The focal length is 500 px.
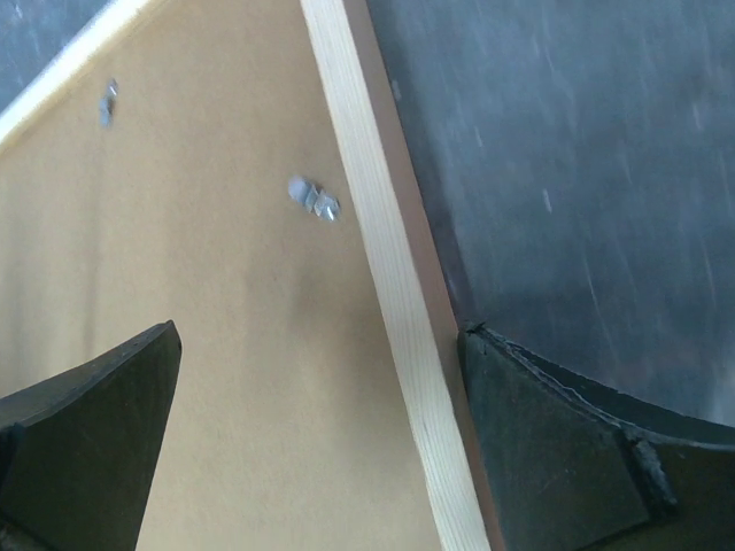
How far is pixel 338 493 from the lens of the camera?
0.569 ft

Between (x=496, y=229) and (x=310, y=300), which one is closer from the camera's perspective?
(x=496, y=229)

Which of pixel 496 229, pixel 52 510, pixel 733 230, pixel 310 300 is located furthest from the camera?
pixel 310 300

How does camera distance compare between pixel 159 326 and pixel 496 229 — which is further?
pixel 496 229

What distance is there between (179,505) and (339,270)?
0.443 ft

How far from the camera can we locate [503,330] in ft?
0.506

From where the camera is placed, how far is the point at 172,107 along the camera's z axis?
21.4 cm

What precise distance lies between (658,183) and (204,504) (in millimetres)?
203

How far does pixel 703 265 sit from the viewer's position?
13.1 centimetres

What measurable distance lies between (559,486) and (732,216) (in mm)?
84

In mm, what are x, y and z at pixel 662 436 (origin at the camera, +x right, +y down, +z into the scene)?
(39, 22, 69)

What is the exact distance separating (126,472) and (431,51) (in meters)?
0.151

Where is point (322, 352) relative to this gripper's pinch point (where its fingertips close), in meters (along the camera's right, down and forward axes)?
(-0.001, 0.010, 0.028)

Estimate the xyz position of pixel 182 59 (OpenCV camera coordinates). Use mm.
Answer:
(-81, -95, 210)

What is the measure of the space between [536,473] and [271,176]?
5.32 inches

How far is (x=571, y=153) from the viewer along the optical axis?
0.145m

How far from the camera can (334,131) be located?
174 mm

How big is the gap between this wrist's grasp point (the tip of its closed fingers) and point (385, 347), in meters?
0.027

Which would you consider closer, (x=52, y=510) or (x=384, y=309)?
(x=52, y=510)

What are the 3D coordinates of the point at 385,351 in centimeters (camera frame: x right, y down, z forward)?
(0.6, 2.5, 16.5)

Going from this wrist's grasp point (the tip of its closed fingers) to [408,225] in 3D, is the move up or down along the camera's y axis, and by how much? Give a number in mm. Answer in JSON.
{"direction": "up", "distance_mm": 33}

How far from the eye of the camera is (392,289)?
0.153 m

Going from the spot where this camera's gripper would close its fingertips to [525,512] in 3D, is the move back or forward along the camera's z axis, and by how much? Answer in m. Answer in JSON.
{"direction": "back", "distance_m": 0.043}

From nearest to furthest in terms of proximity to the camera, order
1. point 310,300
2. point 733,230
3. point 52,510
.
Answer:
point 52,510
point 733,230
point 310,300

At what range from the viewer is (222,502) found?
202 mm

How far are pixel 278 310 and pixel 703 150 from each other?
0.449ft

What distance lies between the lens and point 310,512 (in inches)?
7.04
